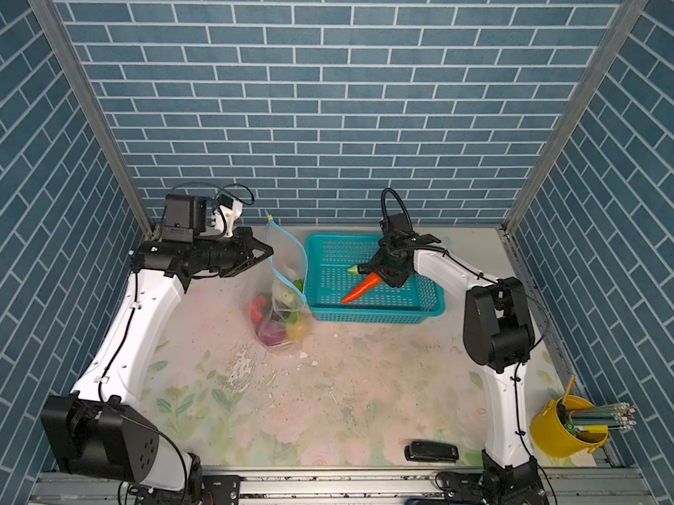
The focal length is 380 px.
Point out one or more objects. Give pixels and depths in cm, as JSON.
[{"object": "yellow potato toy", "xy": [299, 328], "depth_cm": 91.2}, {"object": "clear zip top bag", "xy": [284, 320], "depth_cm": 83.8}, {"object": "purple onion toy", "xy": [271, 333], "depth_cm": 91.8}, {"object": "aluminium rail base", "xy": [64, 499], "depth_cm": 75.6}, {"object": "yellow pencil cup", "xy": [553, 433], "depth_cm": 74.3}, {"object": "black stapler", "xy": [420, 451], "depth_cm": 77.3}]
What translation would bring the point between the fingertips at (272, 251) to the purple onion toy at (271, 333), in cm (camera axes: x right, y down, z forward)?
-1.9, 19.5, 15.5
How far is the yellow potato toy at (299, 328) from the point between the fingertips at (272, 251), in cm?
24.0
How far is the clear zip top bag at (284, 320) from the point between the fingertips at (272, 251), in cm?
17.0
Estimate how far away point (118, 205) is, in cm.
111.2
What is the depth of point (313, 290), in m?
1.06
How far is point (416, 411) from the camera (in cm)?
86.7
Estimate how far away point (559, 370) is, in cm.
94.7
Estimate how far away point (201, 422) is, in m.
0.85
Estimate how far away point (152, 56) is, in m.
0.86
